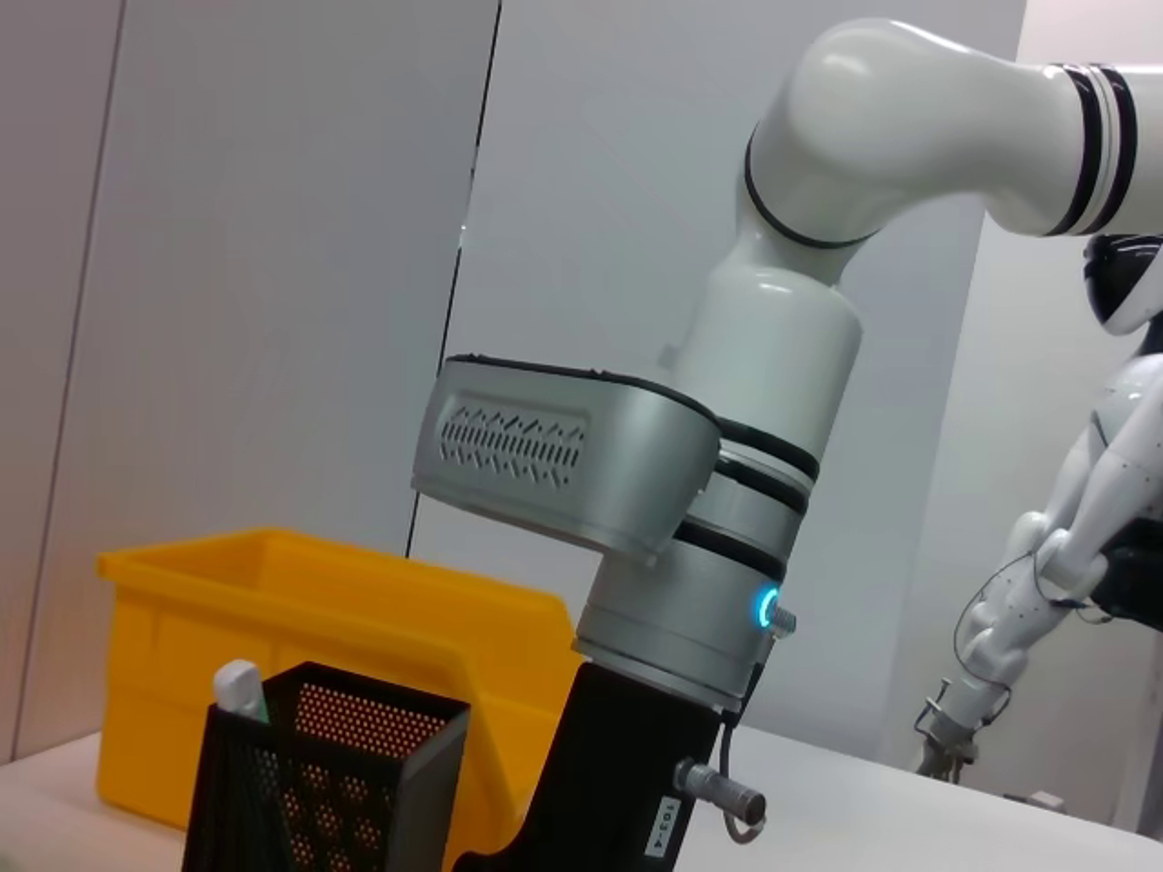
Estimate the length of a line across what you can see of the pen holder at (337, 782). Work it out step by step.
Real size ~ 9.4 cm
Opposite edges: (199, 761), (455, 793)
Size in pixels = sqrt((455 - 199)**2 + (793 - 761)**2) = 258 px
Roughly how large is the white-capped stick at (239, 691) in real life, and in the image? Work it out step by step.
Real size ~ 1.8 cm
Opposite edges: (239, 660), (239, 714)
Size in pixels = 714 - 660 = 54 px
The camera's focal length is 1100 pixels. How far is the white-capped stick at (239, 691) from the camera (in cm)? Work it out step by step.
Distance = focal length * real size / size in pixels = 1100 * 1.8 / 54 = 36.7 cm
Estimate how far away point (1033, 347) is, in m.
2.45
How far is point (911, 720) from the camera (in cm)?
254.5
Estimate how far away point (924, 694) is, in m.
2.53
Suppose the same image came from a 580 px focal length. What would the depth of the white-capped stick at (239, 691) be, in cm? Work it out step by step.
Distance = focal length * real size / size in pixels = 580 * 1.8 / 54 = 19.3 cm
